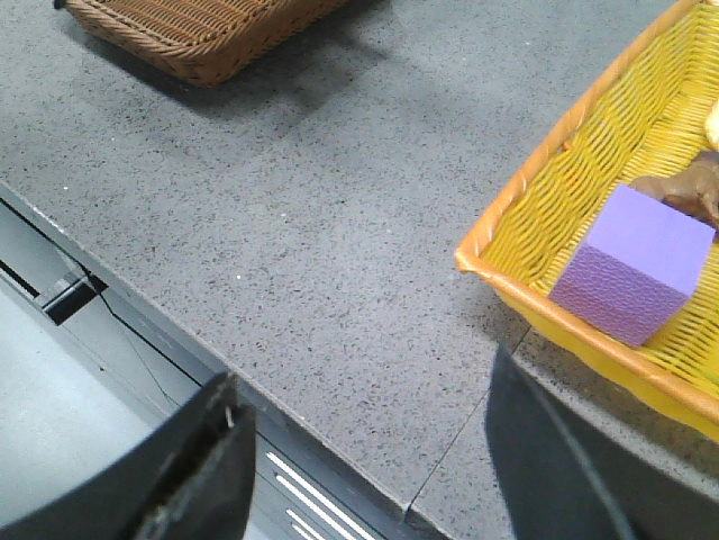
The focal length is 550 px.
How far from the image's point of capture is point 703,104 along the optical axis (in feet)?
1.57

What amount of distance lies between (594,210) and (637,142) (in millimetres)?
87

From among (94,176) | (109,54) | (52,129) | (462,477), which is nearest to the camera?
(462,477)

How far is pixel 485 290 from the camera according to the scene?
37.9cm

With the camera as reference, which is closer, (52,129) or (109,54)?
(52,129)

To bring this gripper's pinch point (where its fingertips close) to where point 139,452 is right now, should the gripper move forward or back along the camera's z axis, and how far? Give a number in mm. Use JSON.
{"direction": "back", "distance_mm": 35}

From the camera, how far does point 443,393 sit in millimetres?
334

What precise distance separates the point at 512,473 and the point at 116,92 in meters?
0.50

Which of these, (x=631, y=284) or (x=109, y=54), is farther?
(x=109, y=54)

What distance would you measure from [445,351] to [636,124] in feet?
0.83

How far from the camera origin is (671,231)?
316 millimetres

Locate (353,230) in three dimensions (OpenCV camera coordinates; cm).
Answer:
(-0.2, -2.0, 40.9)

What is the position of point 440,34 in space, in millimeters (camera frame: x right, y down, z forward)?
(87, -227, 568)

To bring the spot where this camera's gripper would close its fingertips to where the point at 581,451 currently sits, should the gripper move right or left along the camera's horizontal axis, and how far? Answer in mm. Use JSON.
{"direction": "right", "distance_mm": 29}

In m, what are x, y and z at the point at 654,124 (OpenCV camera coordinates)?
(0.250, -0.111, 0.467)

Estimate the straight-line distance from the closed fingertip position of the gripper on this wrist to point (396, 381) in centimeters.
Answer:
22.6

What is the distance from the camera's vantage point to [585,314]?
0.34m

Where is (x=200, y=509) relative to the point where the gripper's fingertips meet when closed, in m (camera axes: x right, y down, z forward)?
(-0.026, 0.006, -0.032)

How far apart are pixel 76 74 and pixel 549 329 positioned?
18.42 inches

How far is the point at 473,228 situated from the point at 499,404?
22.0cm

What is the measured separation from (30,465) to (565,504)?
1284 mm

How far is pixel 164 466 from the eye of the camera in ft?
0.26

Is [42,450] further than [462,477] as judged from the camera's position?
Yes

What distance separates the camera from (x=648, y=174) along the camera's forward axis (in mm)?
435

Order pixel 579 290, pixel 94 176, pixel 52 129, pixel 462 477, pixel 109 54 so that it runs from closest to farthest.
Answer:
pixel 462 477
pixel 579 290
pixel 94 176
pixel 52 129
pixel 109 54

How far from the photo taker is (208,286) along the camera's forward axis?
0.38 m

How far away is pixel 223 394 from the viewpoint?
0.10 metres
